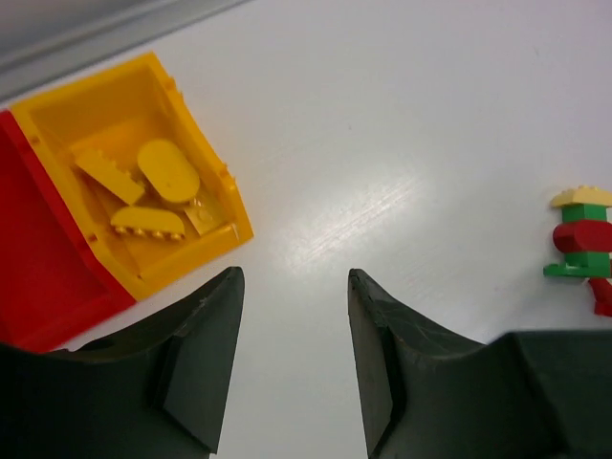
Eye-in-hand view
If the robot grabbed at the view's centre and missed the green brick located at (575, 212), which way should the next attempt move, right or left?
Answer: right
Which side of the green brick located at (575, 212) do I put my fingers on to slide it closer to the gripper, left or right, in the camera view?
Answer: right
